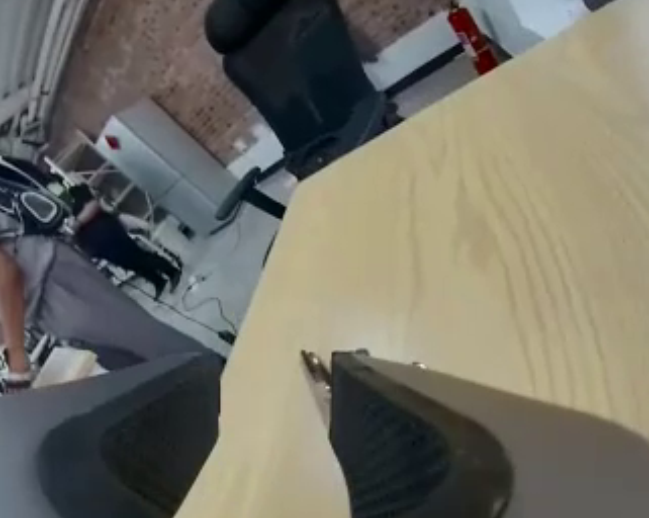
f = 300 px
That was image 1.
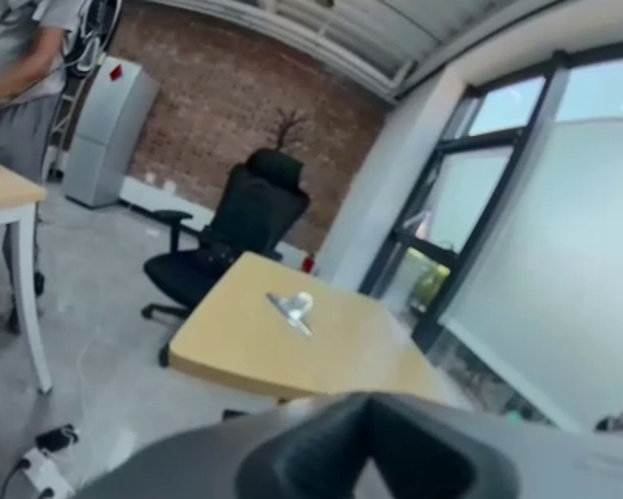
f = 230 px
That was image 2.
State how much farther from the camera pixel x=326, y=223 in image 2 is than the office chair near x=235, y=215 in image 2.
roughly 5.4 feet
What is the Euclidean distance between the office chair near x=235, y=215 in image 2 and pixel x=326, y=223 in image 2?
roughly 5.8 feet
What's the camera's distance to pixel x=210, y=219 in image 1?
roughly 9.7 feet
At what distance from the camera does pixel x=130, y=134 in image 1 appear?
roughly 7.3 feet
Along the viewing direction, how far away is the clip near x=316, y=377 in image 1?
roughly 0.8 feet
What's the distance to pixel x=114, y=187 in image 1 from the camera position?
roughly 10.7 feet
